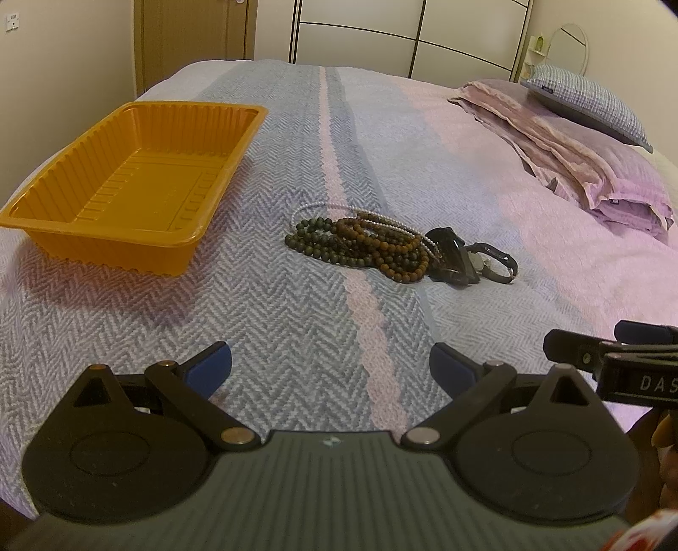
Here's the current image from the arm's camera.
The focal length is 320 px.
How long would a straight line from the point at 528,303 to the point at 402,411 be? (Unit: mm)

190 millimetres

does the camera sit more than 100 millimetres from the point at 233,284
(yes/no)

Yes

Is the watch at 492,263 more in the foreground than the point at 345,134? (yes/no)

Yes

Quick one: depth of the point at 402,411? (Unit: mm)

181 millimetres

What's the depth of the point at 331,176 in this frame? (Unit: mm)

407 millimetres

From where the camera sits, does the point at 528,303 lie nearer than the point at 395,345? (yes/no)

No

